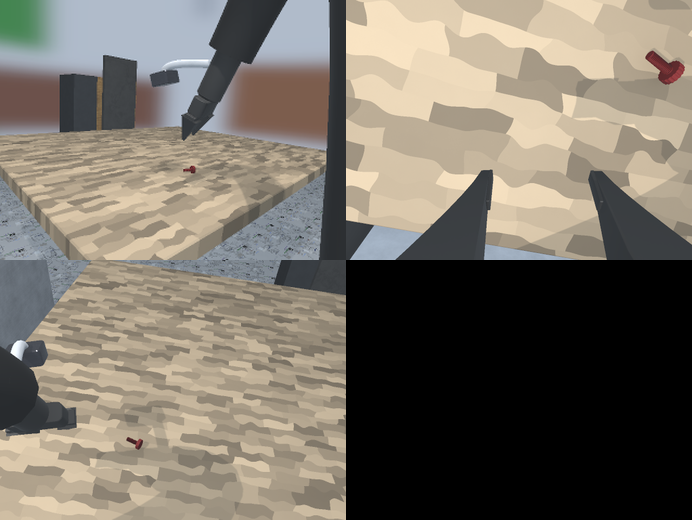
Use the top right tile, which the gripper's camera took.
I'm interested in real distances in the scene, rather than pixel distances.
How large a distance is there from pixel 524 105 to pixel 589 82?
57mm

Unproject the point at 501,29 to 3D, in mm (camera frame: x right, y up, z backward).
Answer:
(-13, 75, -189)

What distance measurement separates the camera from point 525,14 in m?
0.19

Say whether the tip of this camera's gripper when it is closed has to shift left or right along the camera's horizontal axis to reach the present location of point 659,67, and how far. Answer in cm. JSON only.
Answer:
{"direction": "right", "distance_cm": 10.3}

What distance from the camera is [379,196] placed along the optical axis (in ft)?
0.67

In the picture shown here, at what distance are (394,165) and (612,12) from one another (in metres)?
0.21

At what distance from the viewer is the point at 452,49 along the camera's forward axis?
0.614ft

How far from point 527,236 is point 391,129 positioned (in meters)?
0.15

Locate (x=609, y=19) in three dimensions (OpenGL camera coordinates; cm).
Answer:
(7.1, 8.6, -19.8)

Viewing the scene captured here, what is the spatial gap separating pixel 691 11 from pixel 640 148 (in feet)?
0.39

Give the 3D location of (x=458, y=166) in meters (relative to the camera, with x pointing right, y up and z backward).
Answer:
(-0.050, -0.030, -0.208)

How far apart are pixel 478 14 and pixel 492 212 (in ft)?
0.53

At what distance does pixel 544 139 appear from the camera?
0.698 ft

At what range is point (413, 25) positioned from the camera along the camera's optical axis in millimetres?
180

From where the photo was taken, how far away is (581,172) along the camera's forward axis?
225mm

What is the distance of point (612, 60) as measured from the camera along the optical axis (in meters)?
0.20

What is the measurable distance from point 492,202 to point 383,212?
0.09 m

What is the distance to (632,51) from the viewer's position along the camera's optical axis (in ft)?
0.68

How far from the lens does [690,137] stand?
23.2 centimetres

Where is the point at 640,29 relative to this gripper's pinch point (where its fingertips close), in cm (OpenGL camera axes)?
(8.9, 9.9, -10.3)

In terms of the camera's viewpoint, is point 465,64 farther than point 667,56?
No

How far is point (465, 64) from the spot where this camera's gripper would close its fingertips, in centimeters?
12.3
